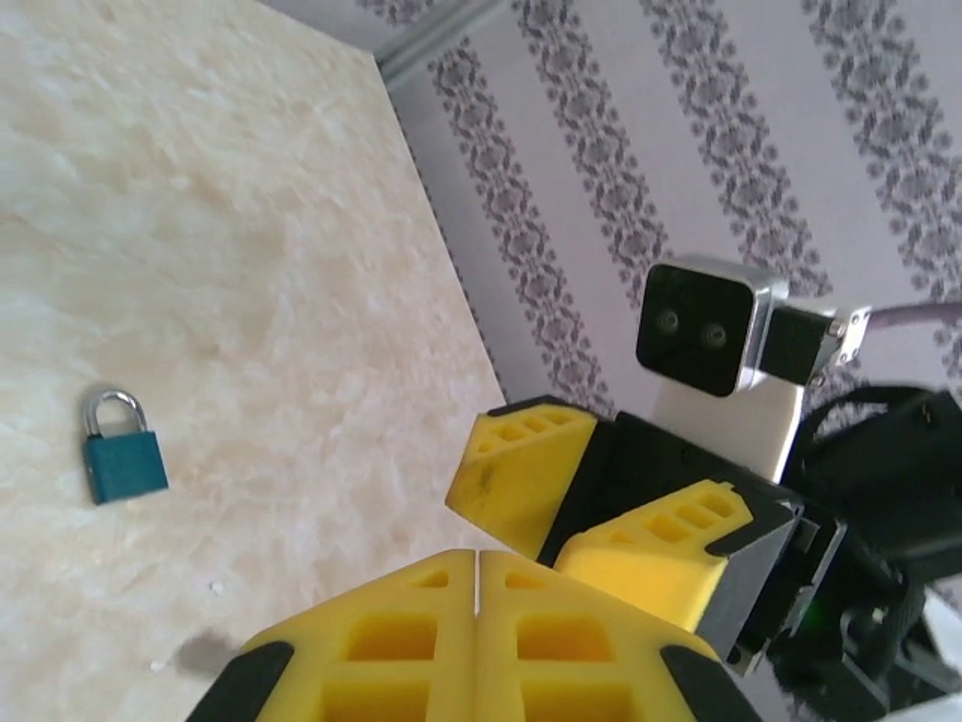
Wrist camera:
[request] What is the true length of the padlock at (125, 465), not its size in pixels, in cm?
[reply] 6.3
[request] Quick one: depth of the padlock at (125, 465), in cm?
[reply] 31.8
